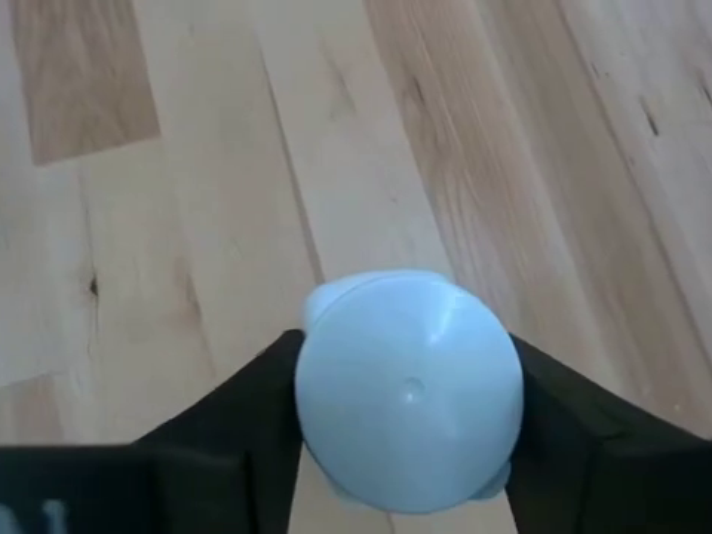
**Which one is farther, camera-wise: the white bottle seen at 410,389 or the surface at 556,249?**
The surface at 556,249 is more distant.

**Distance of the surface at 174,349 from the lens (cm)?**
About 15.8 cm from the camera.

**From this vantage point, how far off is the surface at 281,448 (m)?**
Its depth is about 0.081 m.

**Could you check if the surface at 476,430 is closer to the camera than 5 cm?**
Nope.

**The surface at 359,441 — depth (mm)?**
79 mm, roughly.

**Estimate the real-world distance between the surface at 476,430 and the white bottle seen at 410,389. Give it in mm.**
About 13 mm, straight-line.

